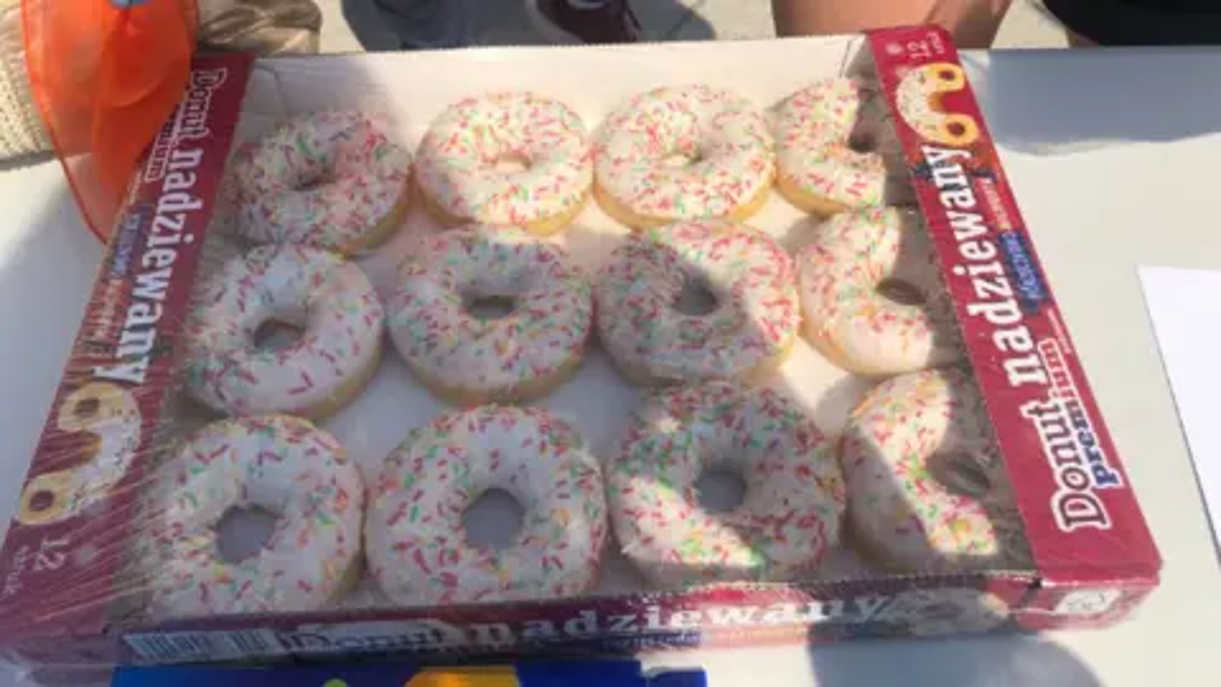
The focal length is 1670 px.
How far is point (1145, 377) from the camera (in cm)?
68.6
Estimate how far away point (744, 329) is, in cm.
67.8
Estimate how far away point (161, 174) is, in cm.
69.2
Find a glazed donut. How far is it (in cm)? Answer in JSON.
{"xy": [459, 479], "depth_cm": 63.4}
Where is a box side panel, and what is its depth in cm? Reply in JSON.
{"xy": [606, 624], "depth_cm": 57.7}
